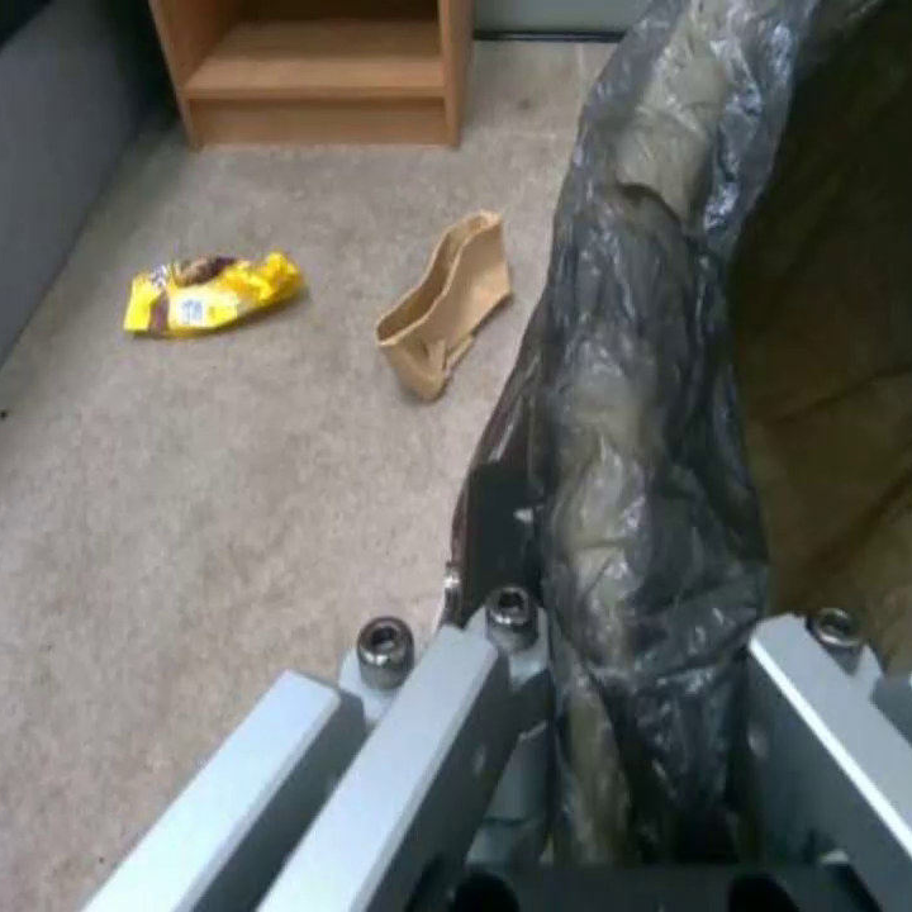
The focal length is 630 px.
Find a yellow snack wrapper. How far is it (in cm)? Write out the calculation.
Position in the image: (210, 290)
Endpoints: (125, 306), (303, 285)
Size in pixels = √((303 - 125)² + (306 - 285)²) = 179 px
Real size ≈ 18.9 cm
Depth = focal length × real size / size in pixels = 630 × 18.9 / 179 = 66.5 cm
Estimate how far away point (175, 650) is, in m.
0.470
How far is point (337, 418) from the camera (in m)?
0.600
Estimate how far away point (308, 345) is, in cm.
66.0
